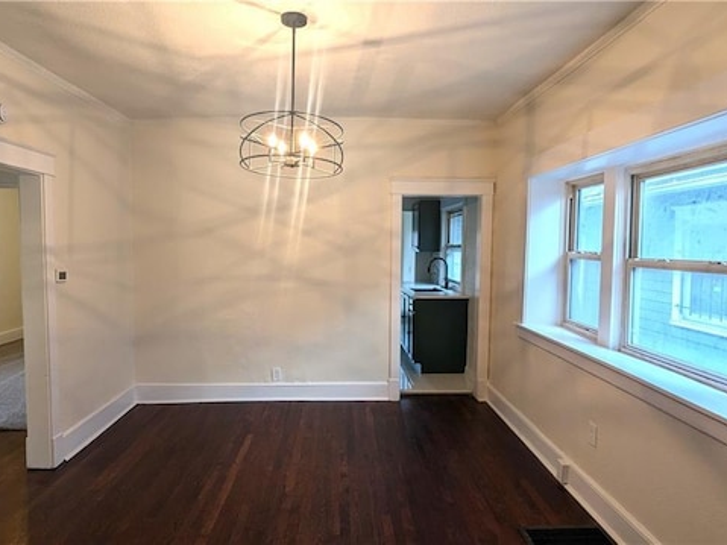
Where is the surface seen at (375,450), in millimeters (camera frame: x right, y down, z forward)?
(82, 1286, 3056)

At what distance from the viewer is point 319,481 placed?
8.63ft

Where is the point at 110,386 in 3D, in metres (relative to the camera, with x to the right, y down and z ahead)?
(-2.12, 0.95, 3.43)

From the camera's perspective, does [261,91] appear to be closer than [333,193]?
Yes

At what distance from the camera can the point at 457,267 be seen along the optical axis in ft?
19.9

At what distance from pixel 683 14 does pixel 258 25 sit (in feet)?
6.31

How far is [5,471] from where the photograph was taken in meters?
2.68

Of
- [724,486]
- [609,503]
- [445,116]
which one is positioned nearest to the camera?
[724,486]

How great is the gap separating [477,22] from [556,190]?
156 centimetres

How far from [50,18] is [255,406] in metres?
3.12

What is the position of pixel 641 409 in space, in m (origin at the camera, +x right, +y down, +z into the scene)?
(1.32, 0.65, 2.07)

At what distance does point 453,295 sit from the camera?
4.70 metres

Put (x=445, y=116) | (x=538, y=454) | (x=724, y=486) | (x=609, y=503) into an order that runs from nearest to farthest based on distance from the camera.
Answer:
1. (x=724, y=486)
2. (x=609, y=503)
3. (x=538, y=454)
4. (x=445, y=116)

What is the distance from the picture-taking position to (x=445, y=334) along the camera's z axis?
15.7 feet

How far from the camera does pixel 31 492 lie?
2463mm

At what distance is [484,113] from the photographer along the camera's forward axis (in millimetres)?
3655

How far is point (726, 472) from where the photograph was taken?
1.63 meters

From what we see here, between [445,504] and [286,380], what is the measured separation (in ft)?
6.47

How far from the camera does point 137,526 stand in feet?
7.16

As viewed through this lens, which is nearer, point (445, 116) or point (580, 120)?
point (580, 120)

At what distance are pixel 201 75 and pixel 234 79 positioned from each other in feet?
0.71

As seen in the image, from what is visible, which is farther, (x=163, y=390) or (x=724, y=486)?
(x=163, y=390)

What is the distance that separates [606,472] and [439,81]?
2.58 m
